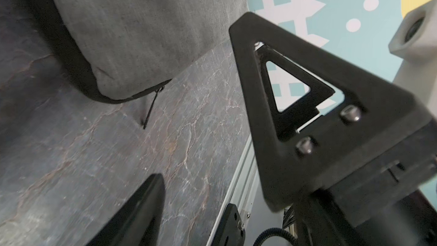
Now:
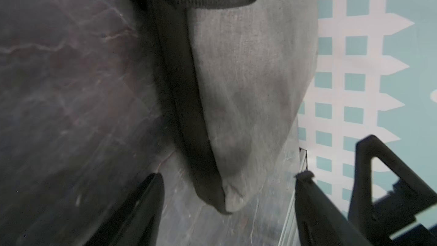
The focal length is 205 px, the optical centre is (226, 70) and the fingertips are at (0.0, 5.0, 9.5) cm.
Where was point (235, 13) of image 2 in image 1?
out of view
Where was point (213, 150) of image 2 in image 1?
[71, 35]
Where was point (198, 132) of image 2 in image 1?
[54, 20]
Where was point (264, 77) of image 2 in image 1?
out of view
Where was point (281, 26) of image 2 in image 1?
out of view
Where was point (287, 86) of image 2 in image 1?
[177, 7]
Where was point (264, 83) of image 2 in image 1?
out of view
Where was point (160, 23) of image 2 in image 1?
out of view
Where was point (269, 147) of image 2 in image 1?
[158, 56]
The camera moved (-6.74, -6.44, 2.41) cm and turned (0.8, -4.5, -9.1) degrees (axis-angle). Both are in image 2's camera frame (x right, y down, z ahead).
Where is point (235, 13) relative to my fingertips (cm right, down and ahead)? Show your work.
Match in image 1: out of view, so can't triangulate
Estimated depth ≈ 10.0 cm
Right of the camera ≈ 0.4 cm
Down from the camera ≈ -2.6 cm
Offset = (right, down, depth) − fingertips = (0.4, -2.6, 10.0) − (0.0, 5.0, 9.5) = (0.4, -7.6, 0.5) cm
Between the fingers? no
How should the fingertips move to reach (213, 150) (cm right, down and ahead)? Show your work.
Match in image 1: (71, 35)
Lens distortion: small
With the camera's turn undone = (71, 35) rotated by (-0.8, 4.5, 9.1) degrees = (102, 18)
Parallax in y = 18 − 150 = -132 px
Pixels from centre = 18 − 70 = -52 px
Depth = (focal length × move down − pixels from centre × move ahead) / parallax = (205 × (-6.44) − (-52) × 2.41) / (-132) = (-1320.2 − (-125.32)) / (-132) = -1194.88 / (-132) = 9.1 cm
Right of the camera ≈ -0.6 cm
Down from the camera ≈ 3.3 cm
Offset = (right, down, depth) − fingertips = (-0.6, 3.3, 9.1) − (0.0, 5.0, 9.5) = (-0.6, -1.7, -0.4) cm
Between the fingers? maybe
